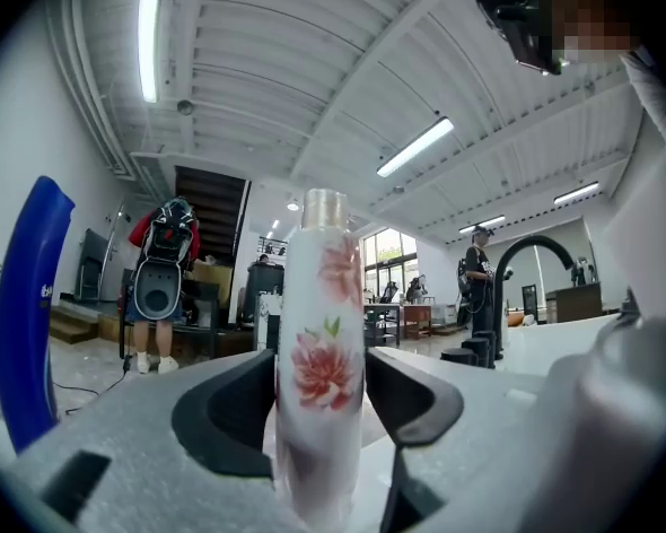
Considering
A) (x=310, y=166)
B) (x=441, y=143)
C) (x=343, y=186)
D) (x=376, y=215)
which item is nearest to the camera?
(x=441, y=143)

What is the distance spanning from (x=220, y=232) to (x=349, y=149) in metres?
3.006

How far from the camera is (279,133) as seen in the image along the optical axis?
1953mm

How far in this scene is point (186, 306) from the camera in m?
1.867

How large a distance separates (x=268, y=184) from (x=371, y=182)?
1.880 meters

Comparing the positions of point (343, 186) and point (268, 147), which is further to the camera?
point (343, 186)

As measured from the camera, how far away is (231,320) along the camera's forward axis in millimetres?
2088

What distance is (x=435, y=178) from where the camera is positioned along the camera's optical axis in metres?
2.438

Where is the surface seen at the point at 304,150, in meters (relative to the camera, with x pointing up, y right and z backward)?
(1.612, -0.387, -2.076)

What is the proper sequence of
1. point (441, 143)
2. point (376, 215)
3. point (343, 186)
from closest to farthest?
point (441, 143) < point (343, 186) < point (376, 215)

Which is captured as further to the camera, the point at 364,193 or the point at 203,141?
the point at 364,193

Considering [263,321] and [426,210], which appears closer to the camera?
[263,321]

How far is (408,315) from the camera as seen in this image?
3.802m

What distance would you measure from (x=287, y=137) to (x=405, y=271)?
5.126m

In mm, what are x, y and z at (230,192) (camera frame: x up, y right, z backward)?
(1400, -1907, -2742)

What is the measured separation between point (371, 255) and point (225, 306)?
5062 mm

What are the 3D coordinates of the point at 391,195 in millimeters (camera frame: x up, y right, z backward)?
(1448, 1199, -3268)

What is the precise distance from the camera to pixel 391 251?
5729 millimetres

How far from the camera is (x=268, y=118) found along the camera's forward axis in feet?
5.544

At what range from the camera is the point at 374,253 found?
6077 millimetres

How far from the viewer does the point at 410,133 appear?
6.190 ft

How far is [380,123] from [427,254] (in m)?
5.151

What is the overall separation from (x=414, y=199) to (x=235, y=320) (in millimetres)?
4053
